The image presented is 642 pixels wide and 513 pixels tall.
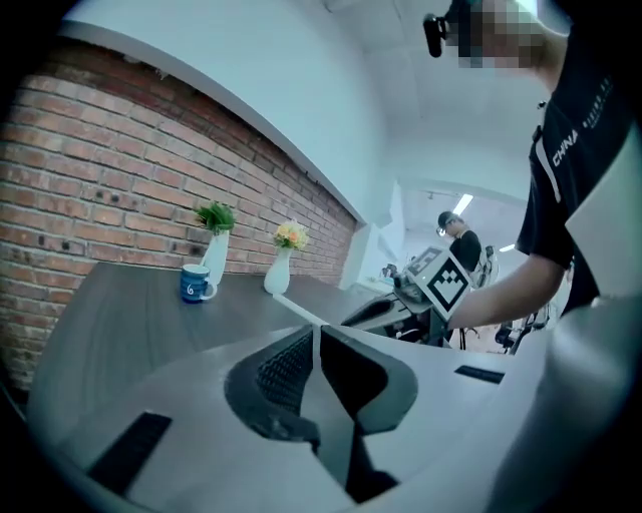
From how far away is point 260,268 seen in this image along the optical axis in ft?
2.689

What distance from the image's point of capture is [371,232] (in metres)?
1.765

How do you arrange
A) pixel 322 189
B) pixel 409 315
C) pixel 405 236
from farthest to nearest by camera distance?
pixel 405 236 > pixel 322 189 > pixel 409 315

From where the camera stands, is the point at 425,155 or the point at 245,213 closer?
the point at 245,213

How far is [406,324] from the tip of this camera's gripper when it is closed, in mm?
128

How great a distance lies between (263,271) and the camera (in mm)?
842

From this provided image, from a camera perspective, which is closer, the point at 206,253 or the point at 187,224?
the point at 206,253

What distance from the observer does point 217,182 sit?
52.5 cm

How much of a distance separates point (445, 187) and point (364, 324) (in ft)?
7.117

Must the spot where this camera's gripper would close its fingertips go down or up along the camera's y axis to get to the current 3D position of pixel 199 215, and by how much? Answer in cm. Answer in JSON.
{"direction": "up", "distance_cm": 18.2}

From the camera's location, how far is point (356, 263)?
5.830ft

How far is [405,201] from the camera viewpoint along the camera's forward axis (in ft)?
12.226

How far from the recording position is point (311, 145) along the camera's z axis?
72.7 centimetres

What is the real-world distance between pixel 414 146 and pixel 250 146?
207.4cm

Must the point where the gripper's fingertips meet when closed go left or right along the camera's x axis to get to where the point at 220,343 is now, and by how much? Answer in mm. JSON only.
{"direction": "left", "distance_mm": 212}

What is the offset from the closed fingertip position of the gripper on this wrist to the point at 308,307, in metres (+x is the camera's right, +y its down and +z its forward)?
(-0.057, 0.164, 0.483)

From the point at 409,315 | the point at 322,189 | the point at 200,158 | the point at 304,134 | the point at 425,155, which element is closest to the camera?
the point at 409,315

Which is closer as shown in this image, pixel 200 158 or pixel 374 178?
pixel 200 158

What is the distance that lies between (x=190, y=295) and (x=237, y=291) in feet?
0.677

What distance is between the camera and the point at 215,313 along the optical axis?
1.108 ft

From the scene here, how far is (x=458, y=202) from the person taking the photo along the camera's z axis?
2.815 m

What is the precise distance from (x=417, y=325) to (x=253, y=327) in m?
0.363

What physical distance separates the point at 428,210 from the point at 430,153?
2.789 metres

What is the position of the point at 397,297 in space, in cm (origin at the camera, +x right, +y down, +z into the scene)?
(12.1, 6.9, 21.9)

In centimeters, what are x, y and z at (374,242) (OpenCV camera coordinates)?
(71.7, -14.1, 193.9)

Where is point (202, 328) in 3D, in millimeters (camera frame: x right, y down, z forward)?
(-261, 165, 264)

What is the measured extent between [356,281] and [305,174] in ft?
4.224
